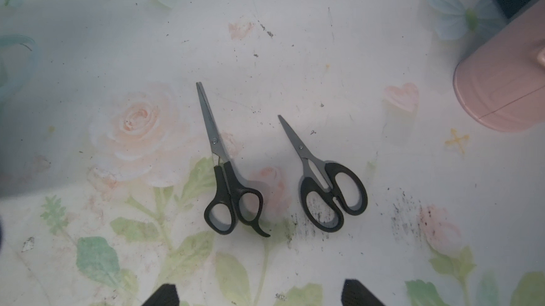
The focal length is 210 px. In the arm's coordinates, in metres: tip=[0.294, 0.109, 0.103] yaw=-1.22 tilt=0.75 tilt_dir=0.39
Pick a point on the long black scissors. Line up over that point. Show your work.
Long black scissors: at (329, 168)
Spot straight below the gripper: (257, 262)
Error right in the picture: about 0.069 m
Error up in the picture: about 0.080 m
Picture right, in the arm's axes = (cos(yaw), sin(yaw)) = (cos(-1.22), sin(-1.22)) = (0.344, -0.939)
Picture up, in the arm's axes = (-sin(yaw), cos(yaw)) = (0.939, 0.344)
Move = error right * picture right + error up * picture up = 0.069 * (0.344, -0.939) + 0.080 * (0.939, 0.344) = (0.099, -0.037) m
New position = tip + move = (0.294, 0.109) + (0.099, -0.037) = (0.393, 0.072) m
Length of the move = sqrt(0.099^2 + (-0.037)^2) = 0.106 m
Lined up before moving (within 0.02 m)? 0.106 >= 0.02, so no
